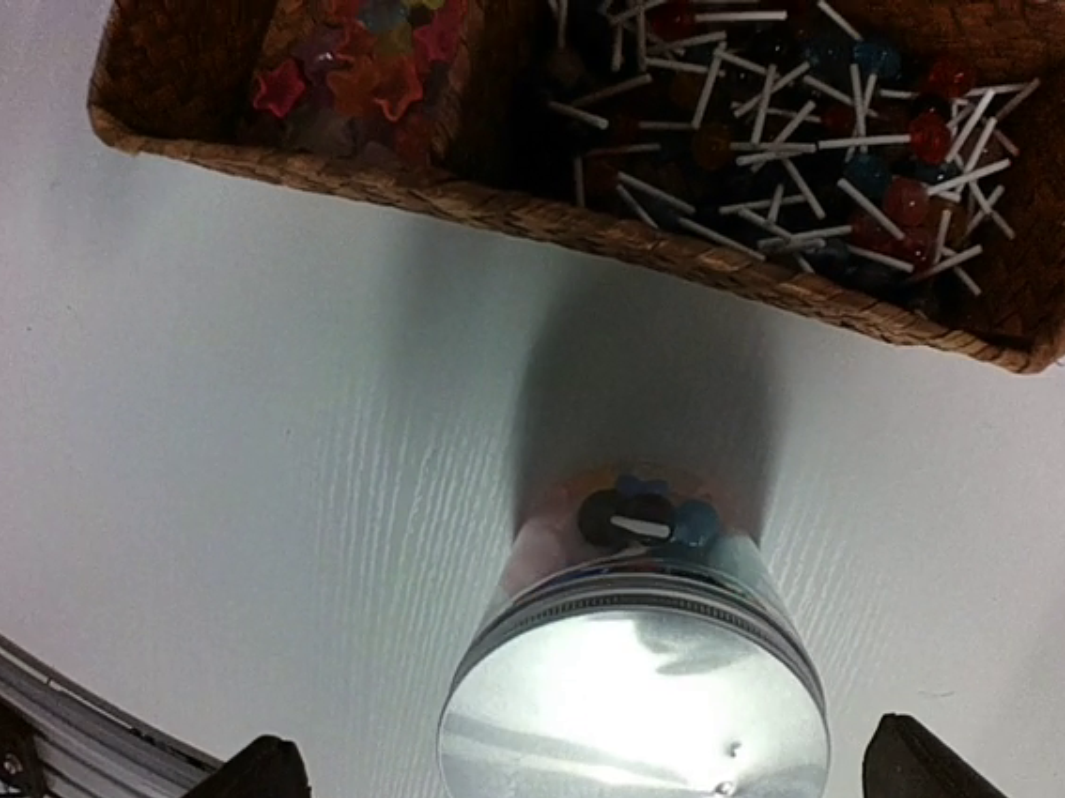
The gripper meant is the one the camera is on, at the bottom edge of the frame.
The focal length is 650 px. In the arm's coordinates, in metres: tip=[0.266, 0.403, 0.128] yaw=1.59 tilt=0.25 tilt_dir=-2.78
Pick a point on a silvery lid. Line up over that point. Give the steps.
Silvery lid: pixel (635, 750)
Spot straight below the gripper: (581, 693)
Error right in the image ≈ 0.011 m
Error up in the image ≈ -0.013 m
Image right, in the arm's axes = (cos(yaw), sin(yaw)) = (cos(1.59), sin(1.59)) = (-0.019, 1.000)
Image up, in the arm's axes = (-sin(yaw), cos(yaw)) = (-1.000, -0.019)
Move = error right × image right + error up × image up = 0.011 × (-0.019, 1.000) + (-0.013) × (-1.000, -0.019) = (0.013, 0.011) m
Goal = tip + move = (0.266, 0.403) + (0.013, 0.011) = (0.279, 0.414) m
Distance to move = √(0.013² + 0.011²) = 0.017 m
Lined up already (within 0.02 m)? 0.017 < 0.02, so yes
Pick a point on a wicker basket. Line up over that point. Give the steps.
Wicker basket: pixel (551, 211)
Spot straight below the gripper: (581, 693)
Error right in the image ≈ -0.006 m
Error up in the image ≈ 0.091 m
Image right, in the arm's axes = (cos(yaw), sin(yaw)) = (cos(1.59), sin(1.59)) = (-0.019, 1.000)
Image up, in the arm's axes = (-sin(yaw), cos(yaw)) = (-1.000, -0.019)
Move = error right × image right + error up × image up = -0.006 × (-0.019, 1.000) + 0.091 × (-1.000, -0.019) = (-0.091, -0.008) m
Goal = tip + move = (0.266, 0.403) + (-0.091, -0.008) = (0.175, 0.395) m
Distance to move = √((-0.091)² + (-0.008)²) = 0.091 m
Lined up already (within 0.02 m)? 0.091 ≥ 0.02, so no
